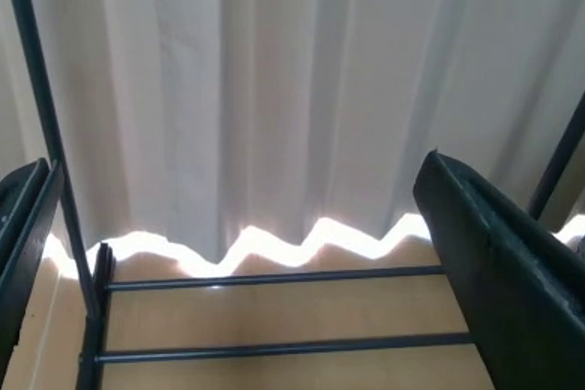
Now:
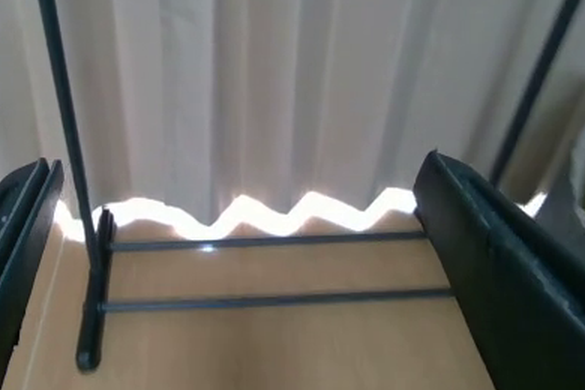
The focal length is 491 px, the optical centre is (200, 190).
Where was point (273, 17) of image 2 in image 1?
[282, 39]
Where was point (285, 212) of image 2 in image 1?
[298, 243]
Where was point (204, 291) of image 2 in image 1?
[211, 337]
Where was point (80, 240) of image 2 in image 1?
[75, 281]
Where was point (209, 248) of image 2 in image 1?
[216, 286]
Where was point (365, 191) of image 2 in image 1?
[382, 217]
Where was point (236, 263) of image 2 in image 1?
[245, 302]
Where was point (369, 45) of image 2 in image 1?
[389, 67]
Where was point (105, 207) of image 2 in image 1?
[103, 241]
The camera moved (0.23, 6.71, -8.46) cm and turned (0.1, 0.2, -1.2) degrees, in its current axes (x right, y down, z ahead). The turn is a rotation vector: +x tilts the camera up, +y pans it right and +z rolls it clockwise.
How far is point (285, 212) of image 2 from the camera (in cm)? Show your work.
In image 1: (298, 243)
Lens distortion: small
Without the rotation = (298, 243) rotated by (-0.1, -0.2, 1.2) degrees = (295, 246)
Shift in y = 246 - 212 = 34 px
Pixels from centre = 246 - 190 = 56 px
Depth = (focal length * move down - pixels from centre * move ahead) / shift = (491 * 6.71 - 56 * (-8.46)) / 34 = (3294.61 - (-473.76)) / 34 = 3768.37 / 34 = 110.8 cm
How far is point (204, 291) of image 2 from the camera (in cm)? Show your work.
In image 1: (211, 337)
Lens distortion: small
Without the rotation = (211, 337) rotated by (-0.1, -0.2, 1.2) degrees = (206, 338)
Shift in y = 338 - 291 = 47 px
Pixels from centre = 338 - 190 = 148 px
Depth = (focal length * move down - pixels from centre * move ahead) / shift = (491 * 6.71 - 148 * (-8.46)) / 47 = (3294.61 - (-1252.08)) / 47 = 4546.69 / 47 = 96.7 cm
